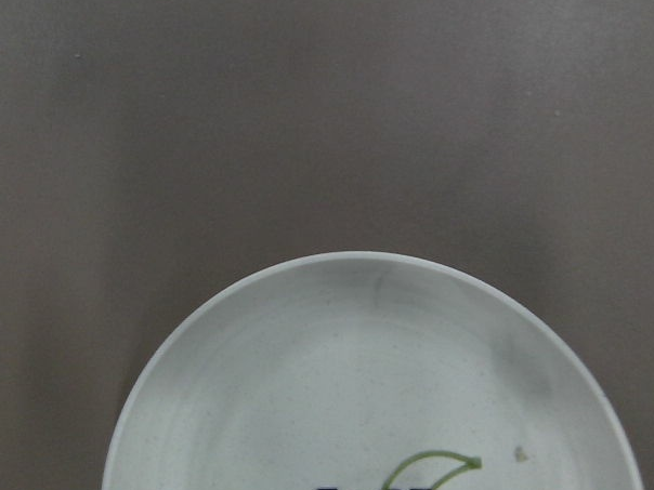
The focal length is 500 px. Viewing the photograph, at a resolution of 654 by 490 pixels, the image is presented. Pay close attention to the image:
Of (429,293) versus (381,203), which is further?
(381,203)

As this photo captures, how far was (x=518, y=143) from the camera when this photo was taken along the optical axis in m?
0.217

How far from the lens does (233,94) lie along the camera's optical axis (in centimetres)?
23.3

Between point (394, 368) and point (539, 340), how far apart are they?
0.194ft

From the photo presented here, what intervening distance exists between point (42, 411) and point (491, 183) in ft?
0.743

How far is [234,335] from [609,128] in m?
0.182

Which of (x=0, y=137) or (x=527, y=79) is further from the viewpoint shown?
(x=0, y=137)

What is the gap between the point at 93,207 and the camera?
23.6 cm

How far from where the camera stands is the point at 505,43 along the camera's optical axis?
221mm

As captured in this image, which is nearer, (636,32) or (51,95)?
(636,32)

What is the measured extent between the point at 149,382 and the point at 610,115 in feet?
0.726

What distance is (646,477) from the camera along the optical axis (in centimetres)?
19.9

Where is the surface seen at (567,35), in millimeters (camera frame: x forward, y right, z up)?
(219, 106, 92)

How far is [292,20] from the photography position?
233mm

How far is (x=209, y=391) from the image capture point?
21.3 cm

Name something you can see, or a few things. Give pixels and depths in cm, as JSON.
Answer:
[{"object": "curved green stem", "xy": [428, 453], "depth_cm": 20.6}]

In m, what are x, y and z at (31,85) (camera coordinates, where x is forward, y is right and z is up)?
(0.245, -0.144, 0.078)

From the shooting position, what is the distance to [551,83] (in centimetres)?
21.7
